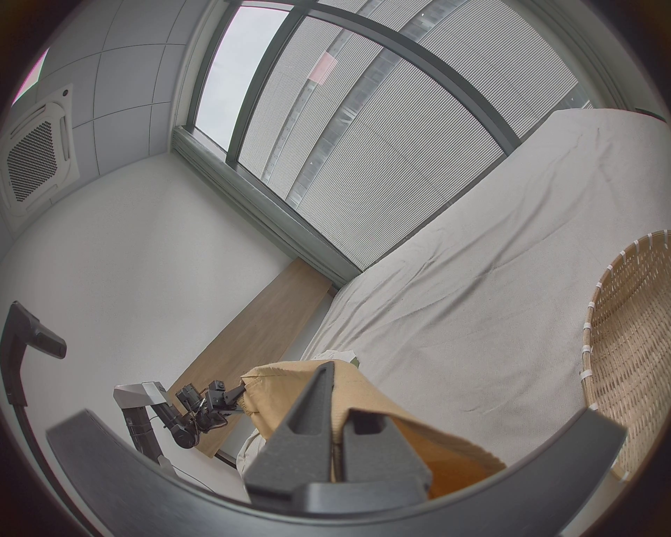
* **point (351, 266) depth (from camera):** 146.5 centimetres
* **point (343, 167) camera depth:** 112.7 centimetres
* **sensor-to-point (209, 340) distance:** 91.9 centimetres
* **point (229, 228) vs point (187, 235) farther:** point (229, 228)
* **point (422, 150) range from camera:** 88.1 centimetres
* **distance camera to point (275, 217):** 139.9 centimetres
